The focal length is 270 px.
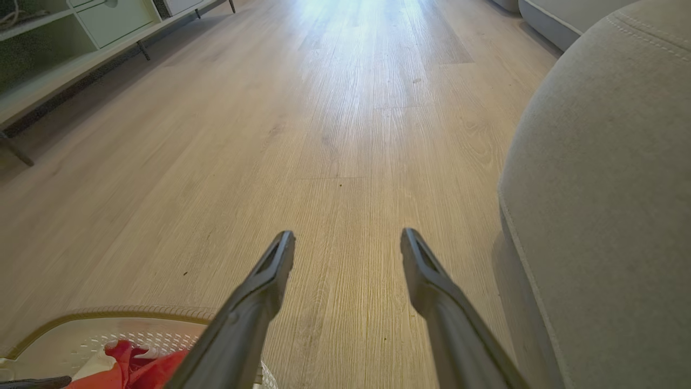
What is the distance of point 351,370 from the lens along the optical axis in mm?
355

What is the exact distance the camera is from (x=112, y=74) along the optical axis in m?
1.452

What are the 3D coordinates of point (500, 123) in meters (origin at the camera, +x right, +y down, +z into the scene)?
(0.404, -0.184, 0.689)

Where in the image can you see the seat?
(604, 189)

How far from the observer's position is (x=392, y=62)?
41.95 inches

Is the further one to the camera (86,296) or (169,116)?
(169,116)

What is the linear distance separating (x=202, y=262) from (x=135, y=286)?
128 millimetres

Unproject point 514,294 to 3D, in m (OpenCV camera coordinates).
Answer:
(0.251, 0.148, 0.392)

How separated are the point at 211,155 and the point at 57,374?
0.568m

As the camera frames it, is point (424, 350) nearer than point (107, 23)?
Yes

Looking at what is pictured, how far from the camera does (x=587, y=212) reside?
209 mm

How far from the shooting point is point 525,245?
30.2 cm

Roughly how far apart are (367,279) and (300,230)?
6.59 inches

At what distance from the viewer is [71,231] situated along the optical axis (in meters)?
0.615

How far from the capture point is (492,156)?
1.991 ft

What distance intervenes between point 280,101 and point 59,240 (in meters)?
0.707

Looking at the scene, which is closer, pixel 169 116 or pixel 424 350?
pixel 424 350

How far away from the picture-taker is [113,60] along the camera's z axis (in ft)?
4.948
